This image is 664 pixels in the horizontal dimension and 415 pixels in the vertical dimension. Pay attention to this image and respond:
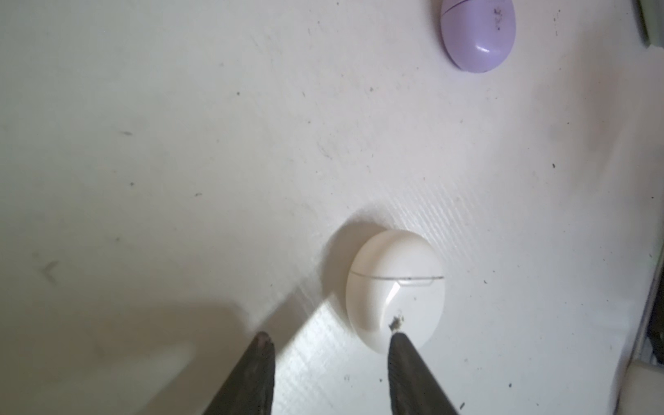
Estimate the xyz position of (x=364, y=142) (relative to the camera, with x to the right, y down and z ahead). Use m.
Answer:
(0.015, -0.028, 0.123)

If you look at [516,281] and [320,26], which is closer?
[320,26]

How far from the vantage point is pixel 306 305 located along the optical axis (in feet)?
0.38

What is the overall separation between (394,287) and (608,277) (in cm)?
28.3

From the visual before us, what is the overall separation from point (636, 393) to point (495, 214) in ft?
0.88

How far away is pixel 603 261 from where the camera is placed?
0.26m

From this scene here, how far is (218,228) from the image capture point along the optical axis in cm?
9.7

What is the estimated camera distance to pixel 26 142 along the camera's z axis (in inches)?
2.89

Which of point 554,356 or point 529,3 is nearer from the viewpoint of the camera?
point 529,3

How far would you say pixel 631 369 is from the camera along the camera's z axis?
11.24 inches

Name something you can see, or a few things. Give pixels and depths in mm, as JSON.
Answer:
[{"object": "white case", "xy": [395, 288], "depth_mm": 112}, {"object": "lilac case", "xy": [478, 18], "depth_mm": 132}]

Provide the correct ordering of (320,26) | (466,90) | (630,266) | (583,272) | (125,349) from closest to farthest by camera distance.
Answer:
(125,349)
(320,26)
(466,90)
(583,272)
(630,266)

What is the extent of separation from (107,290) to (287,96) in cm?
8.4

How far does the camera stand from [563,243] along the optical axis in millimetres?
218

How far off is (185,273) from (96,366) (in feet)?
0.11

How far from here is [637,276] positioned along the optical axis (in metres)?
0.30

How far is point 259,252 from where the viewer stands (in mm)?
105

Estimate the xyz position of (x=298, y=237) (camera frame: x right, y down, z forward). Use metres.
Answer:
(-0.014, 0.011, 0.112)
